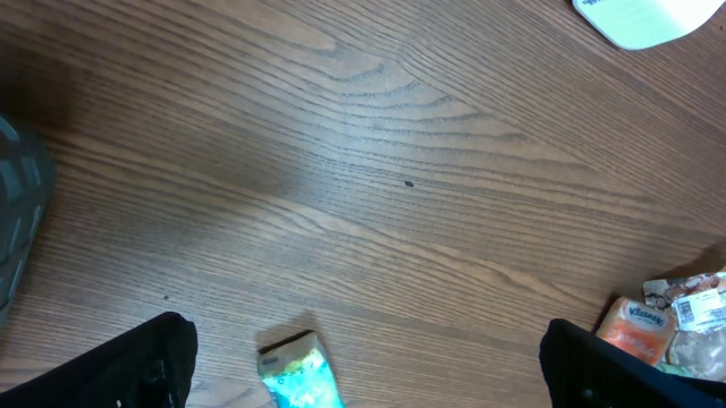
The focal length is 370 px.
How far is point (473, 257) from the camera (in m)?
0.34
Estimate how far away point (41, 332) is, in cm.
25.0
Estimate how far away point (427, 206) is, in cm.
31.3
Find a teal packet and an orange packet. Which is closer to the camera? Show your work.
Teal packet: pixel (293, 367), depth ≈ 27.9 cm
Orange packet: pixel (636, 329), depth ≈ 38.7 cm
Comparison: 27.9 < 38.7
Closer to the camera: teal packet
